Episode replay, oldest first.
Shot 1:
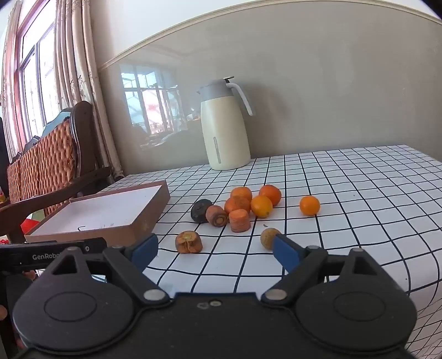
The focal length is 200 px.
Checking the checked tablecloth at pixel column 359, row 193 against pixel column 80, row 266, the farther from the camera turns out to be the checked tablecloth at pixel column 359, row 193.
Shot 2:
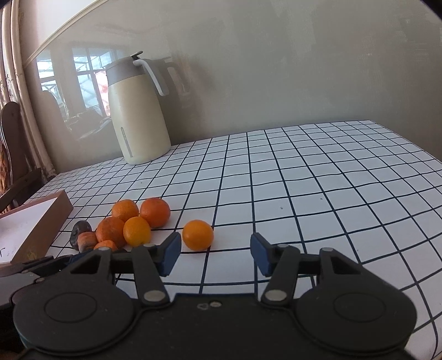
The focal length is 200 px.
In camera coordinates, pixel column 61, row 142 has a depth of 0.643 meters.
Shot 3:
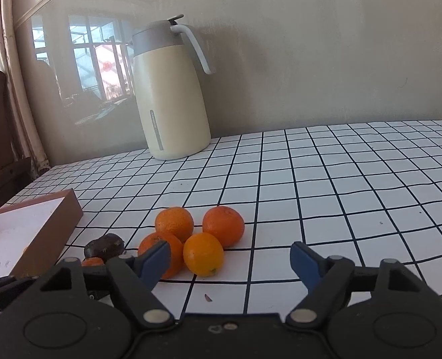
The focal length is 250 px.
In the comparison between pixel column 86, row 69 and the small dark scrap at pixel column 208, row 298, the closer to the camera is the small dark scrap at pixel column 208, row 298.
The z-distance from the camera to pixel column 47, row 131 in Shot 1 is 0.858 meters.
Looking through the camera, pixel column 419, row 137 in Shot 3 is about 0.356 meters away.
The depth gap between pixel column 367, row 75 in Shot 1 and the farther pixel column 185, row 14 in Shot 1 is 0.113 meters.
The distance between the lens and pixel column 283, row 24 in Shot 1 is 0.500 meters.
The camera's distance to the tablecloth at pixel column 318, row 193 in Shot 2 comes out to 0.239 meters.
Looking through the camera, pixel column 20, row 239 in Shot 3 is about 0.303 meters away.
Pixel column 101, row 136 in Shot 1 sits 0.828 meters from the camera.
